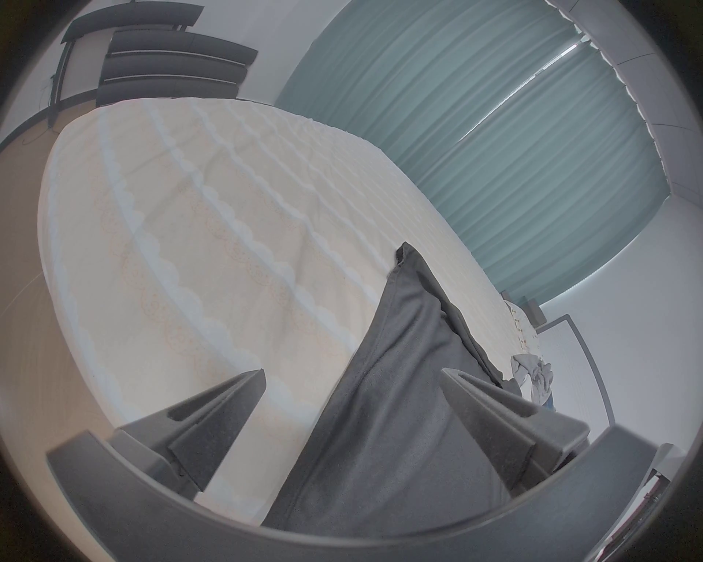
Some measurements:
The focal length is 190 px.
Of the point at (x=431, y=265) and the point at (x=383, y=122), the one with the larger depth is the point at (x=383, y=122).
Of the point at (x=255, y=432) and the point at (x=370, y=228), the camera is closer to the point at (x=255, y=432).
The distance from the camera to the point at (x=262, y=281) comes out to 15 cm.
